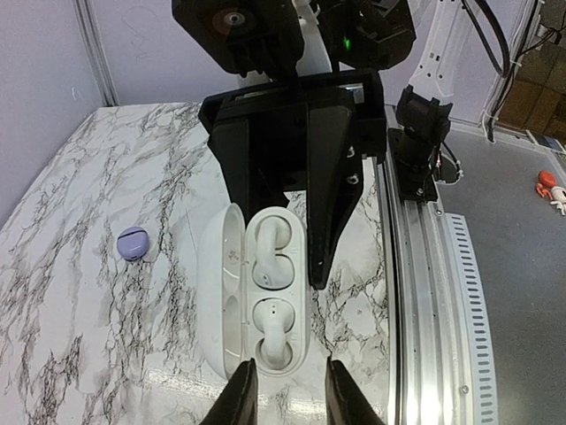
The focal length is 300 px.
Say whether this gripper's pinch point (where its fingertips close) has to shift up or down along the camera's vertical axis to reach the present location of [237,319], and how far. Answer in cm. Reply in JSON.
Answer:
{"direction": "up", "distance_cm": 1.7}

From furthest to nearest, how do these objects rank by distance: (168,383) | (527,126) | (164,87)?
1. (527,126)
2. (164,87)
3. (168,383)

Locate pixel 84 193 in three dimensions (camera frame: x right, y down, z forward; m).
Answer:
(-0.376, -0.046, 0.462)

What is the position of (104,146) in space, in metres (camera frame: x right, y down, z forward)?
(-0.397, -0.156, 0.550)

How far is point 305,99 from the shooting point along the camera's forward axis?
132 mm

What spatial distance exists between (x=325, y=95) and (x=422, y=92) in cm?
34.4

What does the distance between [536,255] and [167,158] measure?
0.685 metres

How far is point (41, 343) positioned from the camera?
0.942 feet

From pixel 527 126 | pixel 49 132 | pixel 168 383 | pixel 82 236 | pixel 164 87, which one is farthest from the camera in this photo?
pixel 527 126

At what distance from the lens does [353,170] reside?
0.151m

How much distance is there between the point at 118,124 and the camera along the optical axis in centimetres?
60.4

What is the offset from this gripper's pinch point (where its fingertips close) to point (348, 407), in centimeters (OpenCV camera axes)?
(1.4, -0.6, -3.0)

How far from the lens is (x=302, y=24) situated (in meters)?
0.116

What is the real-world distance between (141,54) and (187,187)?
44.7 cm

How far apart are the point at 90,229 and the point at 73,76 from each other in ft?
1.503

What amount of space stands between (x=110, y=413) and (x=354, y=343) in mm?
296

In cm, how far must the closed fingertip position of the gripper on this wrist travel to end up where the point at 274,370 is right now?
1.3

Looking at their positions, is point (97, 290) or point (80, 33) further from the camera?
point (80, 33)

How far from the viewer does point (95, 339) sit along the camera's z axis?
0.303 metres

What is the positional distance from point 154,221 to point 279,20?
1.307ft

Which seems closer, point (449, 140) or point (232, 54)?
point (232, 54)

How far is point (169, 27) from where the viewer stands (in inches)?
22.16

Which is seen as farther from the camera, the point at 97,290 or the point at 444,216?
the point at 444,216

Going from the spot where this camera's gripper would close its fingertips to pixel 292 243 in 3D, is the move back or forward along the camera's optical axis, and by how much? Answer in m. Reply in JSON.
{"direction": "forward", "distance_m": 0.017}

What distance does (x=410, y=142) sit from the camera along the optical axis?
1.526ft

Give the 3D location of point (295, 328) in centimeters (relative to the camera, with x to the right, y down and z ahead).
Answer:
(0.3, 4.0, 10.5)

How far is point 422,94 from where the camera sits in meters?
0.392
